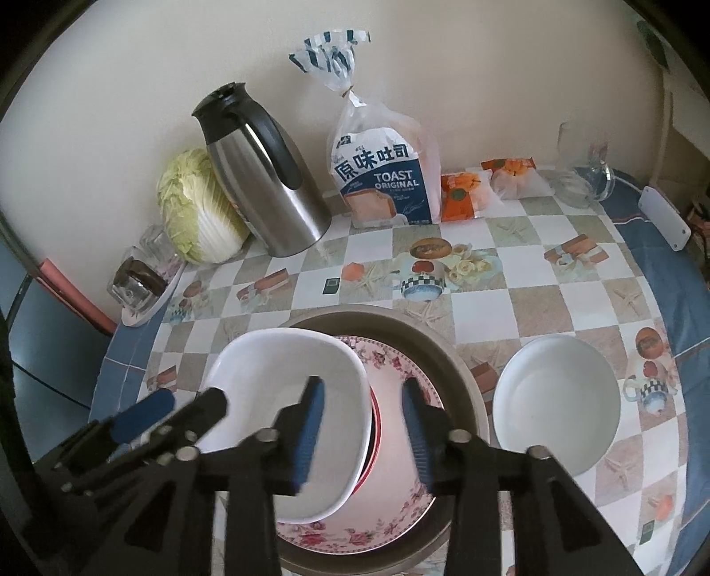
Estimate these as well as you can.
Prompt: is there a white dish here
Yes or no?
Response: Yes

Prompt: Estimate the distance between the camera and the wide metal basin. Answer in mm. Leave out the unit. Don't guess: give 'null' if it isn't shown.
Response: 194

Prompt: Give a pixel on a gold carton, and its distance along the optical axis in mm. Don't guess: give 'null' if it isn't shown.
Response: null

Prompt: At which pixel can you see the checked desk, and how far away, in mm? Don't guess: give 'null' if it isn't shown.
Response: (533, 284), 264 millimeters

